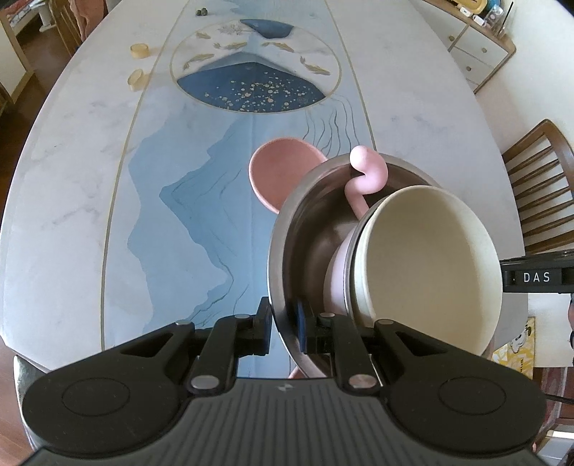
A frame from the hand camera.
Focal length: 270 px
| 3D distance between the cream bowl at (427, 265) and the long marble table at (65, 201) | 35 cm |
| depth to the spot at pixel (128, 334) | 20 cm |
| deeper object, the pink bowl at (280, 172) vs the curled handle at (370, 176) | the pink bowl |
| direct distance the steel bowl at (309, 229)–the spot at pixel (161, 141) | 20 cm |
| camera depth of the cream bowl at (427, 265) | 16 cm |
